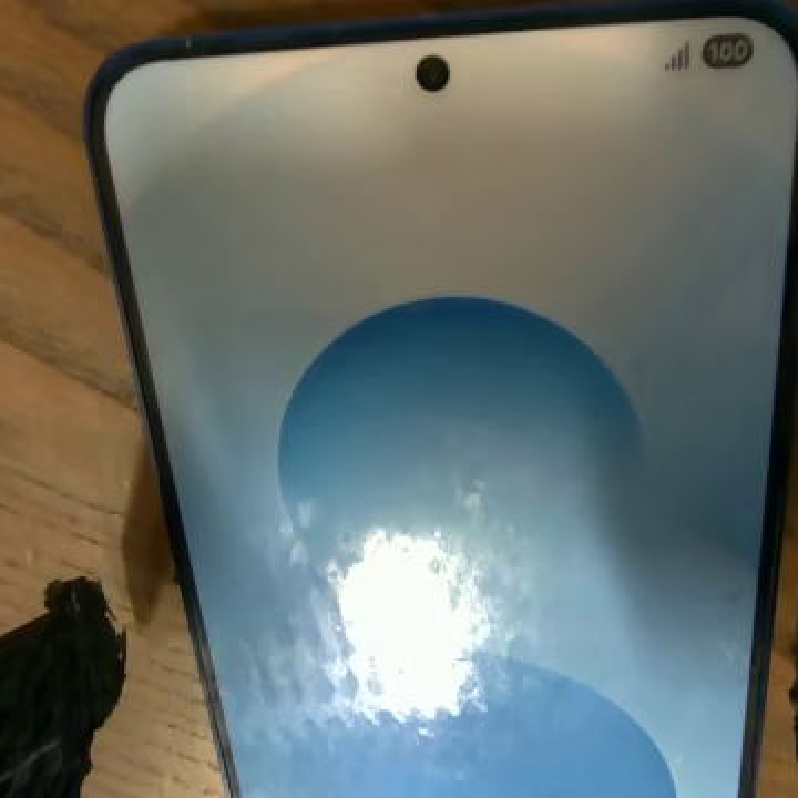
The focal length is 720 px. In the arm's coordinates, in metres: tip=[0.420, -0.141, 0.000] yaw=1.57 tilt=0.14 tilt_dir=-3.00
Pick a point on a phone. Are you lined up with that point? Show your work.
Phone: pixel (459, 213)
Spot straight below the gripper: (451, 646)
Gap right in the picture ~ 0.001 m
Gap up in the picture ~ 0.056 m
Picture right, in the arm's axes = (cos(yaw), sin(yaw)) = (cos(1.57), sin(1.57)) = (0.001, 1.000)
Picture up, in the arm's axes = (-sin(yaw), cos(yaw)) = (-1.000, 0.001)
Move = gap right * picture right + gap up * picture up = 0.001 * (0.001, 1.000) + 0.056 * (-1.000, 0.001) = (-0.056, 0.001) m
Goal = tip + move = (0.420, -0.141) + (-0.056, 0.001) = (0.364, -0.140) m
Distance to move = sqrt((-0.056)**2 + 0.001**2) = 0.056 m
Lined up (within 0.02 m)? 0.056 >= 0.02, so no
